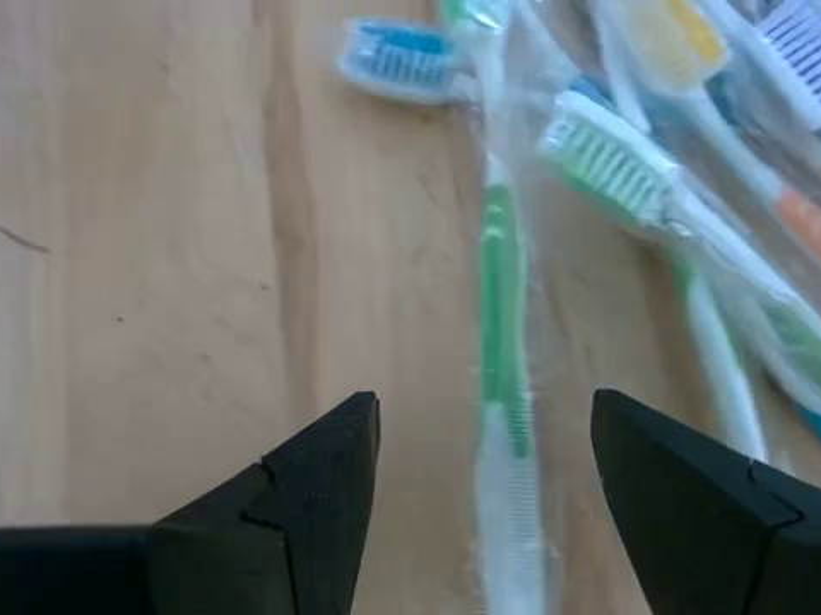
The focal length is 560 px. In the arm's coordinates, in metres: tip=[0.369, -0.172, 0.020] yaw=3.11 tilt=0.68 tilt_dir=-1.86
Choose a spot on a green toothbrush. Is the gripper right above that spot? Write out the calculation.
Green toothbrush: pixel (498, 342)
Going straight down, the gripper lands at: (454, 422)
Gap right in the image ≈ 0.008 m
Gap up in the image ≈ 0.018 m
Image right, in the arm's axes = (cos(yaw), sin(yaw)) = (cos(3.11), sin(3.11)) = (-1.000, 0.032)
Image up, in the arm's axes = (-sin(yaw), cos(yaw)) = (-0.032, -1.000)
Move = gap right × image right + gap up × image up = 0.008 × (-1.000, 0.032) + 0.018 × (-0.032, -1.000) = (-0.009, -0.018) m
New position = tip + move = (0.369, -0.172) + (-0.009, -0.018) = (0.360, -0.190) m
Distance to move = √((-0.009)² + (-0.018)²) = 0.02012 m
Lined up (within 0.02 m)? 0.02012 ≥ 0.02, so no
